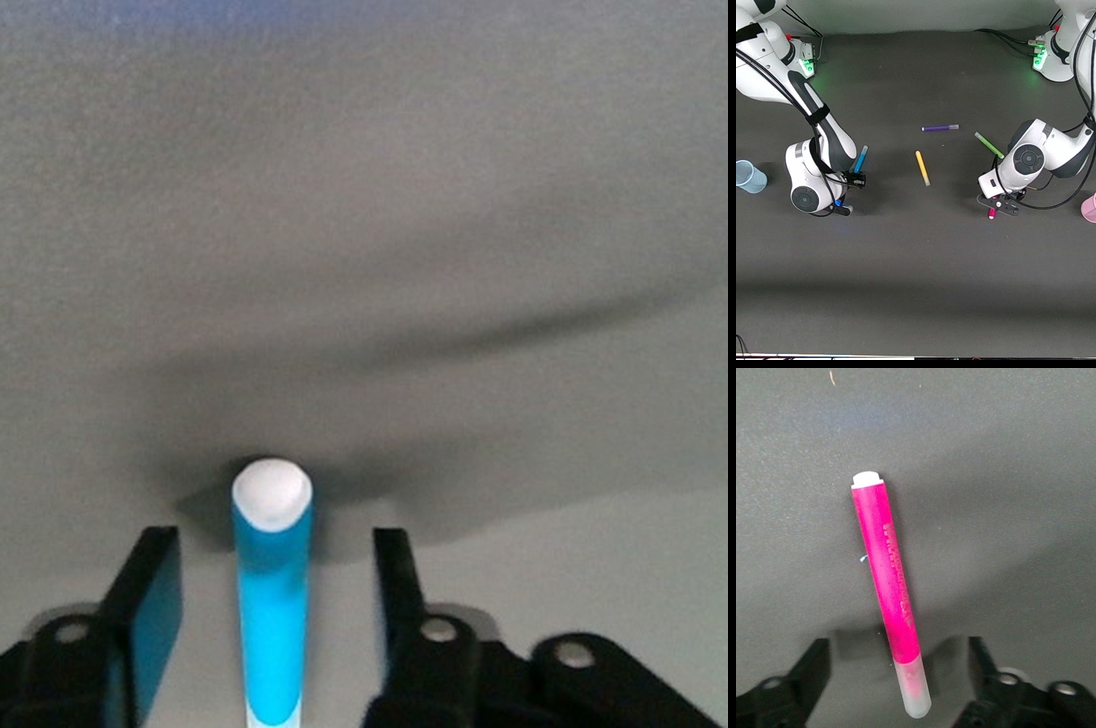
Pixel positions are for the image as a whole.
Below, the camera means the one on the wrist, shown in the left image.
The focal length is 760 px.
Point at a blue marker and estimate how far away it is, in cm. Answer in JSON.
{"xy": [271, 615], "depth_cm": 16.1}
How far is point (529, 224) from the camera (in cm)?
11.3
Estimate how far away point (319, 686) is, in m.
0.213
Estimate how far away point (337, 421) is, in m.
0.140
